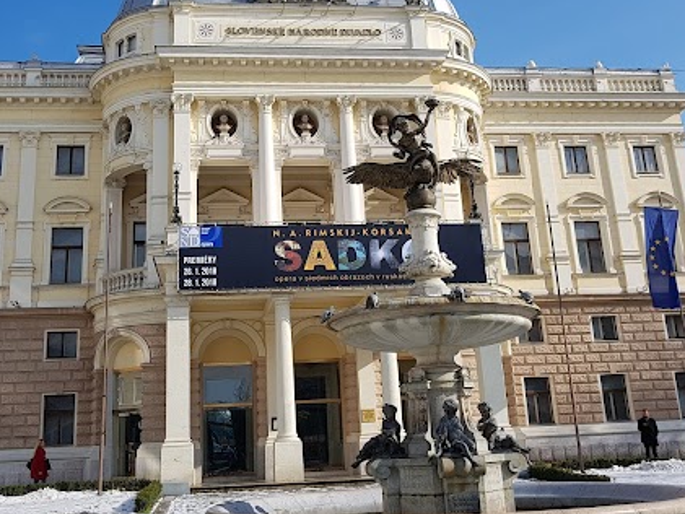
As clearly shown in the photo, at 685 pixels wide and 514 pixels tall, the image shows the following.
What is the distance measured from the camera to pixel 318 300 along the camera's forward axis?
2960 cm

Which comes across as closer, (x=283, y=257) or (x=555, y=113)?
(x=283, y=257)

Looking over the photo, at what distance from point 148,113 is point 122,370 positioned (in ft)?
33.0

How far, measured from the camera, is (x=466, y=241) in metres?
29.4

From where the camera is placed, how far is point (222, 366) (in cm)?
3150

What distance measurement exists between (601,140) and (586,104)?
5.85 feet

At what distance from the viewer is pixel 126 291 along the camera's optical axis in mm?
29206

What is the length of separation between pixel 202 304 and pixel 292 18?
12274 millimetres

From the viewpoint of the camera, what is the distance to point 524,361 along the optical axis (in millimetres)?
34184

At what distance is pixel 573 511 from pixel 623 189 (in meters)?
28.5

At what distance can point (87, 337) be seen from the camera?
31.5 metres

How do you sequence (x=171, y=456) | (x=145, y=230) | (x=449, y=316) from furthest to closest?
(x=145, y=230), (x=171, y=456), (x=449, y=316)

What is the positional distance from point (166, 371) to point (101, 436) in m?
3.51

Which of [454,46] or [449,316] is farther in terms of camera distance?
[454,46]

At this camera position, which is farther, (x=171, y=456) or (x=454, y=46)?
(x=454, y=46)

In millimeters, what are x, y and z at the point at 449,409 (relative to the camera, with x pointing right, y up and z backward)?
(1684, -2396, -13042)

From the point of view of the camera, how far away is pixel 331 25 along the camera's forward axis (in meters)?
32.5

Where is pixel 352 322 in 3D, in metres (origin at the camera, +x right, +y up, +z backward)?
(0.15, -1.05, -13.09)

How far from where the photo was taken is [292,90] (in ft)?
104

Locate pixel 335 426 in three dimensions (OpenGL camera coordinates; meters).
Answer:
(-0.28, -6.67, -32.15)

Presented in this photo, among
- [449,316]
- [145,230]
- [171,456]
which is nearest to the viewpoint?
[449,316]

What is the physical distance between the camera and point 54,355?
31.4 m

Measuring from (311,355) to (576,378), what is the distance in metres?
11.2
